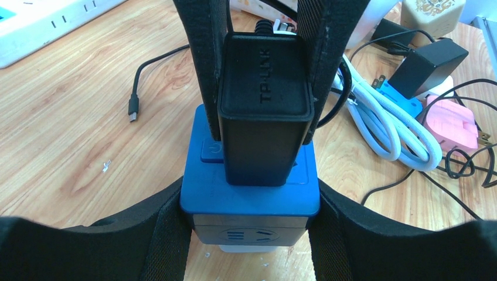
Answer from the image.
### If you set aside whichever of the black TP-LINK plug seen at column 265, row 105 and the blue socket cube seen at column 252, row 196 is farther from the camera, is the blue socket cube seen at column 252, row 196 what remains?
(1) no
(2) yes
1

### If the robot collected items in top-down order as shown in the photo, which of the black TP-LINK plug seen at column 265, row 105 or the blue socket cube seen at column 252, row 196 would be collected earlier?
(1) the blue socket cube
(2) the black TP-LINK plug
2

### Would a student be correct in claiming the camera is closer to the black TP-LINK plug seen at column 265, row 105 than to the blue socket cube seen at column 252, row 196?
(1) no
(2) yes
2

